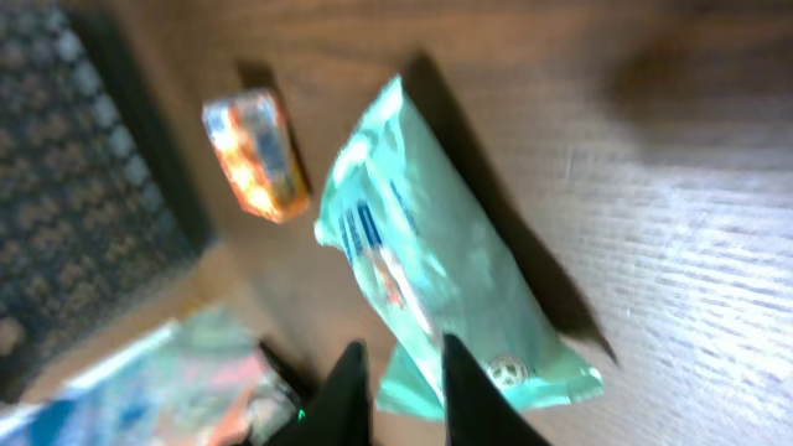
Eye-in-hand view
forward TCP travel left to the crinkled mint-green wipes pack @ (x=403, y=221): 5 centimetres
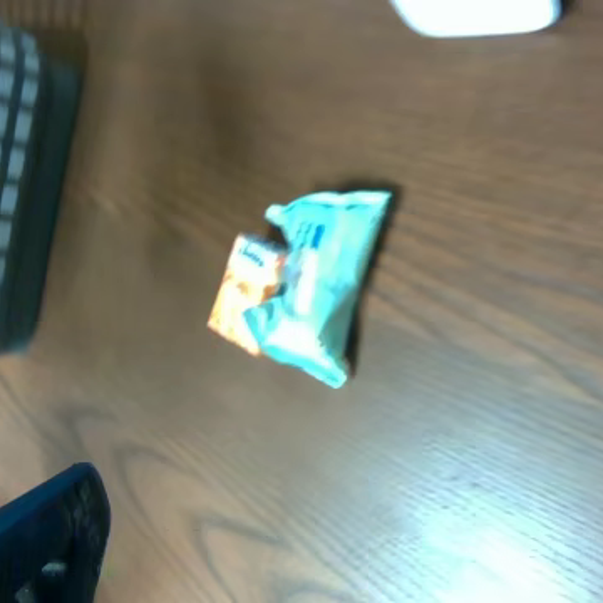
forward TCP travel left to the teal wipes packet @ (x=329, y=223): 26 centimetres
